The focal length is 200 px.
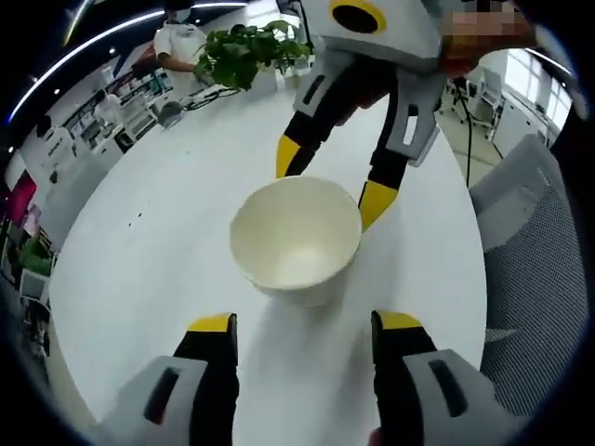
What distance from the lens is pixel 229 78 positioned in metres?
0.485

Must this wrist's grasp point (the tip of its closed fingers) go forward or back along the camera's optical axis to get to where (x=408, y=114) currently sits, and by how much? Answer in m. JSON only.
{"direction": "back", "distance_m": 0.028}

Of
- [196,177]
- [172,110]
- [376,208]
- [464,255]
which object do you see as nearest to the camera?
[376,208]

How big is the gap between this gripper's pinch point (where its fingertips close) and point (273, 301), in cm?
8.9

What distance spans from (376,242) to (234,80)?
63.8 centimetres

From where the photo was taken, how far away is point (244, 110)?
1.737 ft

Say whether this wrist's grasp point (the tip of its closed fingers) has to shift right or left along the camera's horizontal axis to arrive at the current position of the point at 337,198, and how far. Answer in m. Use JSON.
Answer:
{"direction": "right", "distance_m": 0.025}

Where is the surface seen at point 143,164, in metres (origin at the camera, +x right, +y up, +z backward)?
(-0.516, 0.195, -0.461)

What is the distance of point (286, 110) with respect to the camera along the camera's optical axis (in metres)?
0.478

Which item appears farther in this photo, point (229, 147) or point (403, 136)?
point (229, 147)

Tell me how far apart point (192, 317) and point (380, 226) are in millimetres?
264

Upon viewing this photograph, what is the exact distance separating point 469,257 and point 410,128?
12.54 inches

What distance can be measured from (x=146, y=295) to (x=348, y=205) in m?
0.306

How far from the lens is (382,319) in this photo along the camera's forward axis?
3.74 inches

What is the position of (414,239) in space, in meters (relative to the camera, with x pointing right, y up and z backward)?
(0.143, -0.019, -0.222)

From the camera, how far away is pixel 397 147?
0.353ft

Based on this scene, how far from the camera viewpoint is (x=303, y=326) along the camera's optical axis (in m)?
0.183

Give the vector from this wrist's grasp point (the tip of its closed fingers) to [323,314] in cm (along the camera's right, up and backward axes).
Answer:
(2.5, -4.3, -6.4)

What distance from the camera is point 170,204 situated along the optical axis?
12.41 inches

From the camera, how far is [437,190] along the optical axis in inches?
10.28

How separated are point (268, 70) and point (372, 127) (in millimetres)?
450

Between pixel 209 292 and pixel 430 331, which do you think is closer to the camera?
pixel 430 331

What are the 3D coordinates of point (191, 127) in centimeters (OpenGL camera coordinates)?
(-38.5, 33.5, -53.9)

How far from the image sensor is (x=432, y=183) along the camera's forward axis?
0.270 metres

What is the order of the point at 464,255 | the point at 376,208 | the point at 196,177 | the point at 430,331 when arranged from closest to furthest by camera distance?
the point at 376,208, the point at 430,331, the point at 464,255, the point at 196,177

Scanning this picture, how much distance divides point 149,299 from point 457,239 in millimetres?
453

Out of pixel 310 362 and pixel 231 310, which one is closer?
pixel 310 362
